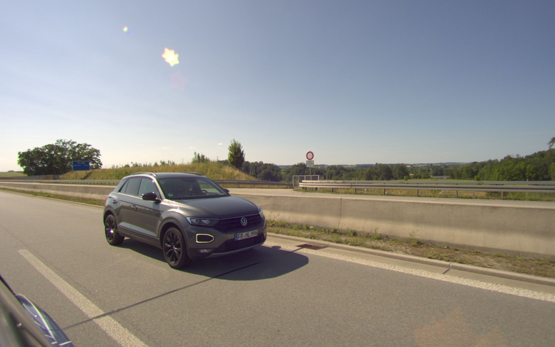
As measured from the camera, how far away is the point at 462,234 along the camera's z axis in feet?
18.3

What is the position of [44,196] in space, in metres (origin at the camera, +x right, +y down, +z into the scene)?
(-20.39, 1.95, 25.11)

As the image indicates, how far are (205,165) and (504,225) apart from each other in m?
49.8

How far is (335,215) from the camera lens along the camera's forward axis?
733 cm

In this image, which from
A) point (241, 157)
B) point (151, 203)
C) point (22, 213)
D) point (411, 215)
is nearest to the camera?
point (411, 215)

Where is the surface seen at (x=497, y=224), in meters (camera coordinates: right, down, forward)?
(3.93, 0.88, 5.28)

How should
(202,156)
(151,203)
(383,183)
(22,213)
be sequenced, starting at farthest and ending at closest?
(202,156) > (383,183) > (22,213) > (151,203)

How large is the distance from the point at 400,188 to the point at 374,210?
486 inches

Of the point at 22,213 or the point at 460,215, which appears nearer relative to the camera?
the point at 460,215

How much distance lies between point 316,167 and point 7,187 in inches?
1783

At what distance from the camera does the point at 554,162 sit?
2034 inches

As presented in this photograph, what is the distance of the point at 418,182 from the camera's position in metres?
17.5

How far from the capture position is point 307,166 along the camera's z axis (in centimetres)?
2564

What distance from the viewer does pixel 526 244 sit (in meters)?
4.96

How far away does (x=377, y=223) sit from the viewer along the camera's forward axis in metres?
6.59

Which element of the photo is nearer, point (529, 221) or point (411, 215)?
point (529, 221)

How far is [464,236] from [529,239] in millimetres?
916

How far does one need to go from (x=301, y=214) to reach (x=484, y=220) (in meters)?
4.06

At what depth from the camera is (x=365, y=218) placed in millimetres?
6828

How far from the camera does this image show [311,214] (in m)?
7.80

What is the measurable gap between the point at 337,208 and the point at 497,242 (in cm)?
319

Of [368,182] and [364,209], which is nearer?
[364,209]

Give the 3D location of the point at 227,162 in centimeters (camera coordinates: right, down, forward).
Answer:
(-776, -171, 4547)
